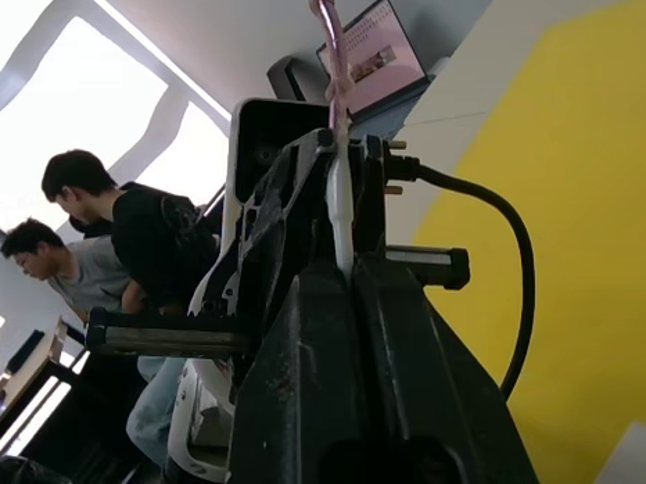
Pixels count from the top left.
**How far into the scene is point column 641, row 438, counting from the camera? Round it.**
~24 centimeters

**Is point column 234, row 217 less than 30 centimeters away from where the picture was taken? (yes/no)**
yes

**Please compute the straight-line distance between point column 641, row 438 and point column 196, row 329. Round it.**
~21 centimeters

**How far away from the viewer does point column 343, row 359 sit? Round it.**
~7 centimeters

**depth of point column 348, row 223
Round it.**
~10 centimeters

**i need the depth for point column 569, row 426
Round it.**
~28 centimeters

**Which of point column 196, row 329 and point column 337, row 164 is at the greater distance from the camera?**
point column 196, row 329

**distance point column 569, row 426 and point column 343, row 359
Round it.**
~25 centimeters

